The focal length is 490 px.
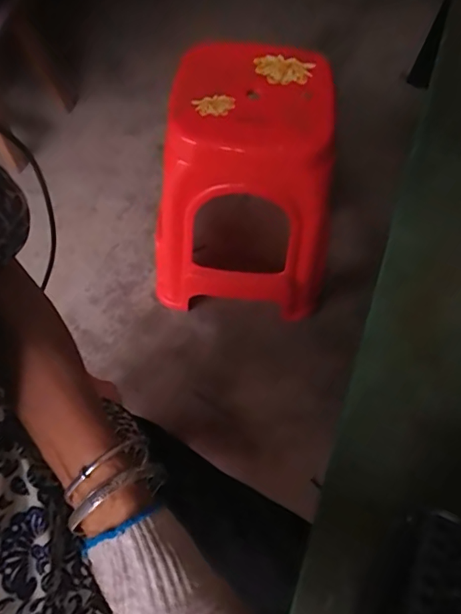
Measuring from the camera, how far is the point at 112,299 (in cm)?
119.5

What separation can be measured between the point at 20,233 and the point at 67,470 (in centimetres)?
16.2

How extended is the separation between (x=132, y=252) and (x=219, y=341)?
0.363 meters

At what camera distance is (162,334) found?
114.3cm

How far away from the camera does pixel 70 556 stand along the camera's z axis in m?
0.386

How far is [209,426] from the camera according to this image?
1066mm

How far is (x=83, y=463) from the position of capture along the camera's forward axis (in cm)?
29.9

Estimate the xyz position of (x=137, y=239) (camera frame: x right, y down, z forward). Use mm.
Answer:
(-243, -177, 1290)

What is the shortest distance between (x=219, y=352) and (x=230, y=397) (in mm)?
100

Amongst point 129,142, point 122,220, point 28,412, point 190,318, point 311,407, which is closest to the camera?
point 28,412

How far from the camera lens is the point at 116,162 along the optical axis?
151.2 centimetres

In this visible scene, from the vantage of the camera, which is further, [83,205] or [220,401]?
[83,205]

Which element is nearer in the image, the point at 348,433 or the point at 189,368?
the point at 348,433

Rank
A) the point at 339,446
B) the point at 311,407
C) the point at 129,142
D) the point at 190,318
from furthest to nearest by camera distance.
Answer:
the point at 129,142, the point at 190,318, the point at 311,407, the point at 339,446

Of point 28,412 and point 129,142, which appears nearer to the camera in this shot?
point 28,412

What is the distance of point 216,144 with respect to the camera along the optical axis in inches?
32.29

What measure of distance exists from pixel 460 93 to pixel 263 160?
1.018 feet

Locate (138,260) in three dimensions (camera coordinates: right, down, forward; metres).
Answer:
(-0.233, -0.117, 1.246)

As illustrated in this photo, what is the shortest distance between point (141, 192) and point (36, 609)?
45.90 inches

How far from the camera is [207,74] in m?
0.894

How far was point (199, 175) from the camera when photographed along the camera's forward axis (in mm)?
834

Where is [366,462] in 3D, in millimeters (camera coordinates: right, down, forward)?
(121, 139, 441)

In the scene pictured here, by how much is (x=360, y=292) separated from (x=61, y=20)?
132.0 centimetres
